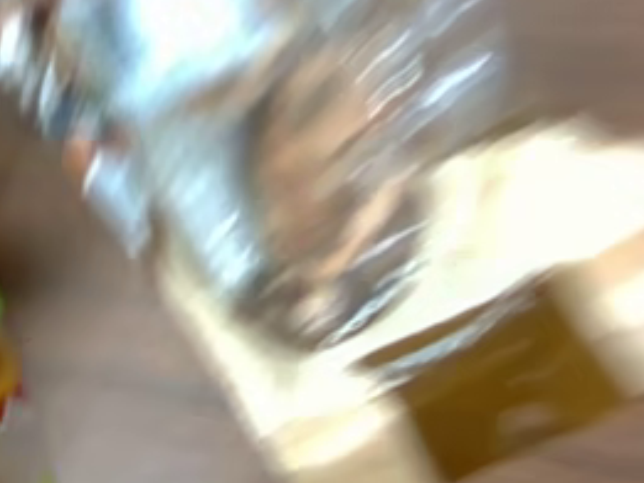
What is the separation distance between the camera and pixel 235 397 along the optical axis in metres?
0.283

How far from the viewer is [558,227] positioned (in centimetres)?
24.5

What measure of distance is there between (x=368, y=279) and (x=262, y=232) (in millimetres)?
34

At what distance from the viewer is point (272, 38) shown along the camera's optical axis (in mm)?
248

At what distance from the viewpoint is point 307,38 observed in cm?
25.4

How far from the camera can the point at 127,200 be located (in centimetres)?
25.2

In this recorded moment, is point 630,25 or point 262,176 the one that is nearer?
point 262,176

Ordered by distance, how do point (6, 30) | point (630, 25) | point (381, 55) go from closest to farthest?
point (6, 30), point (381, 55), point (630, 25)

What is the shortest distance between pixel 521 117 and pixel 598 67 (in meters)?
0.030

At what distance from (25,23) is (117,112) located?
0.038 meters

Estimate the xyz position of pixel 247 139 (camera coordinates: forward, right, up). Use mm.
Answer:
(241, -23, 30)

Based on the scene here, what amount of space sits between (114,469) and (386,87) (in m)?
0.160

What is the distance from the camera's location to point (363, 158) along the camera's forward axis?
0.805 ft

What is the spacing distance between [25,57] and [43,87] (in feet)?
0.033

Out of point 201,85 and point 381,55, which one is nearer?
point 201,85

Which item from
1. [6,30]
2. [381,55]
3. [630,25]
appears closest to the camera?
[6,30]

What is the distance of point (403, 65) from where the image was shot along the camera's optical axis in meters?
0.272

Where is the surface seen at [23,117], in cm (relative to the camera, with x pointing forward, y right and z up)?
(23.6, -9.2, 3.9)

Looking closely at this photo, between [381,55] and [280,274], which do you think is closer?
[280,274]

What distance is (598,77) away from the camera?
295 millimetres

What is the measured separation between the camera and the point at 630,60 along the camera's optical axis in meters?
0.297

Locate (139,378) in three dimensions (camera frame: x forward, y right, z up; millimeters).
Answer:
(271, -63, -48)

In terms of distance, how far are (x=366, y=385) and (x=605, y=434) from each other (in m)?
0.128
